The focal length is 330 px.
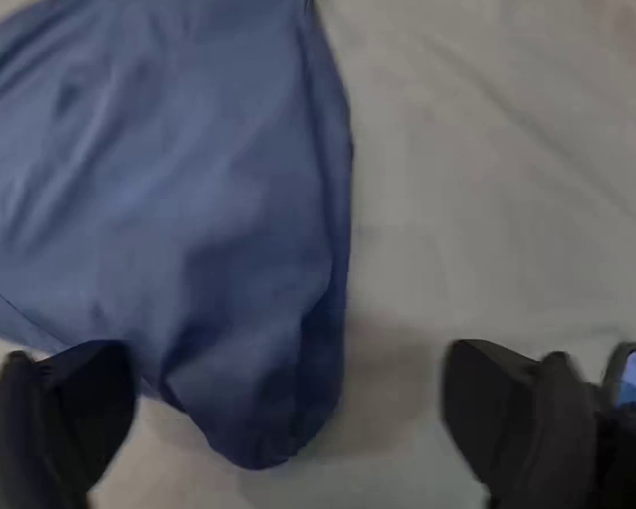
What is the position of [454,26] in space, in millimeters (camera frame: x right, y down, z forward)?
(90, -138, 159)

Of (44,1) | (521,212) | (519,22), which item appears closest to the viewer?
(521,212)

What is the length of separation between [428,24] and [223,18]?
0.135 meters

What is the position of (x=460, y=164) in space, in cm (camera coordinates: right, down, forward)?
(6.8, -4.0, 14.0)

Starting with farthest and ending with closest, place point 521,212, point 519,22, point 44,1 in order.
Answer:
point 44,1 → point 519,22 → point 521,212

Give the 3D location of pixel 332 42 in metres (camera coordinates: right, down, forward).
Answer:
(0.011, -0.120, 0.159)

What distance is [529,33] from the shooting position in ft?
0.515

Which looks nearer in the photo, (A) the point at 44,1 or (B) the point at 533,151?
(B) the point at 533,151

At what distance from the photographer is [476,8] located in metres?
0.165

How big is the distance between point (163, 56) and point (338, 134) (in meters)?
0.126

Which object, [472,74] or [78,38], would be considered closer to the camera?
[472,74]

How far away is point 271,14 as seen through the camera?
6.61 inches

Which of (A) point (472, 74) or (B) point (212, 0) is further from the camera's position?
(B) point (212, 0)

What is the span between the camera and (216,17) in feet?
0.556

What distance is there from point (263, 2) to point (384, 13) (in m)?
0.083

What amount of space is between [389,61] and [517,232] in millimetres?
111

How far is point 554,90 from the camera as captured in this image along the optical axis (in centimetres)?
14.3

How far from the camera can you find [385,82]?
14.9 cm

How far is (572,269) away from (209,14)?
10.53 inches

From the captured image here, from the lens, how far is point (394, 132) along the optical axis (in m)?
0.145

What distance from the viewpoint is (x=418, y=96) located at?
5.76 inches

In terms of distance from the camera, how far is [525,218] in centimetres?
13.9
